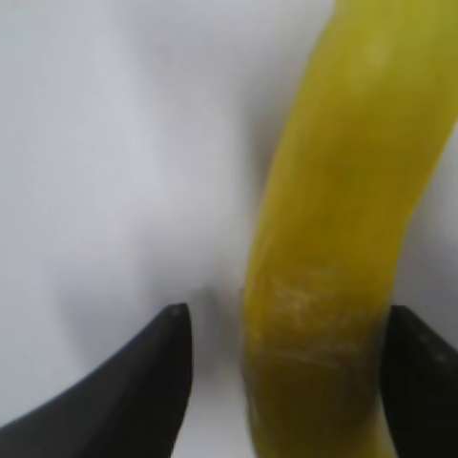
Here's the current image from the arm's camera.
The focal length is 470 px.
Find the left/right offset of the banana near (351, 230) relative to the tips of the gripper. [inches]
Right 0.6 inches
